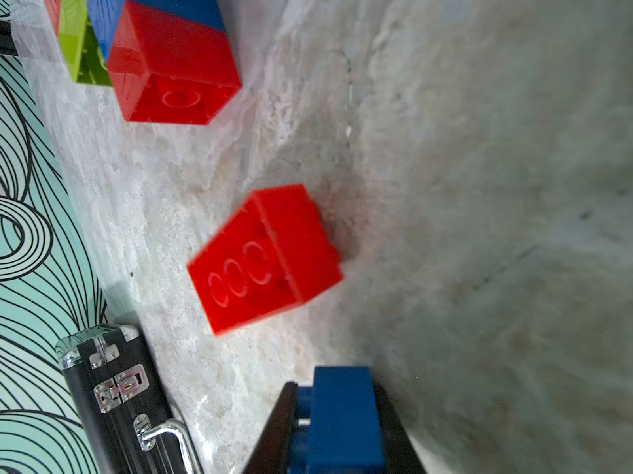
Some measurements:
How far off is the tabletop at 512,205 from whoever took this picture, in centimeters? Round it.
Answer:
5
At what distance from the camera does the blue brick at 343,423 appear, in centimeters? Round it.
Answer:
7
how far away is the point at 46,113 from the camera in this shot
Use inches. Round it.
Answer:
15
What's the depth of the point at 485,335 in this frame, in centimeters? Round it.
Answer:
6
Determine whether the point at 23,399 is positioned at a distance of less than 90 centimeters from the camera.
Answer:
yes
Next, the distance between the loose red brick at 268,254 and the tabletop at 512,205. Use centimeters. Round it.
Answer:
6
